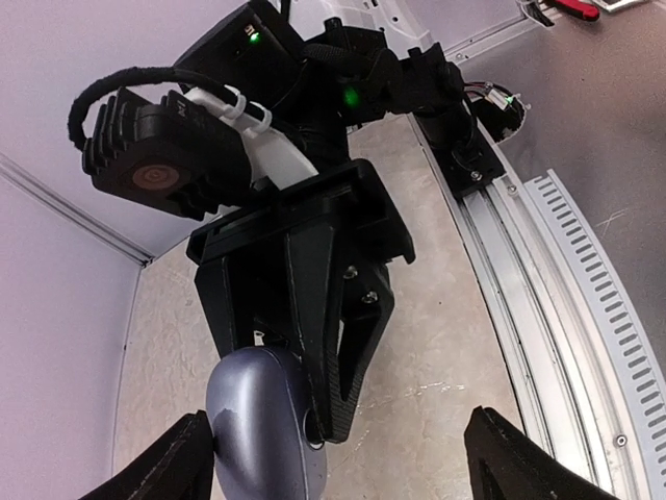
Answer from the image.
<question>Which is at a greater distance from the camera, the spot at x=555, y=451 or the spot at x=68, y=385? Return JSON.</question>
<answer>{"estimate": "spot at x=68, y=385"}</answer>
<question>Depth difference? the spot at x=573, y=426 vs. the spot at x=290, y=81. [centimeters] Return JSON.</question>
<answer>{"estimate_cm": 3.6}</answer>
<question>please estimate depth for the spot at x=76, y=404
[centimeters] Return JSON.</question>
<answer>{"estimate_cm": 56.8}</answer>
